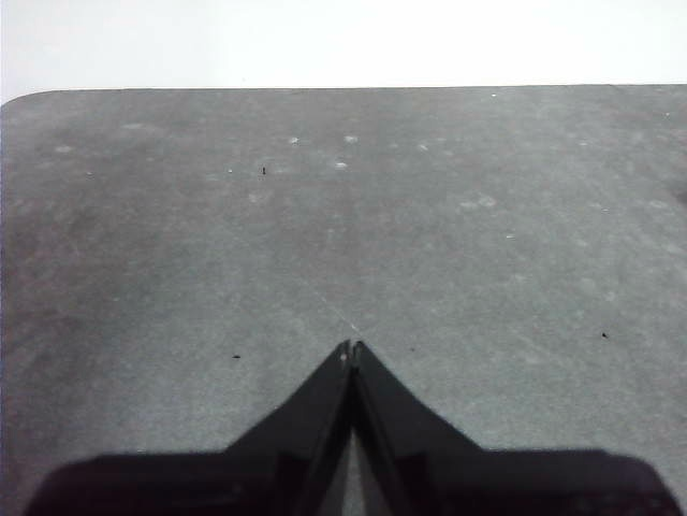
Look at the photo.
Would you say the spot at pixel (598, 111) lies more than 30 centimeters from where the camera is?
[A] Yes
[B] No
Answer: [A] Yes
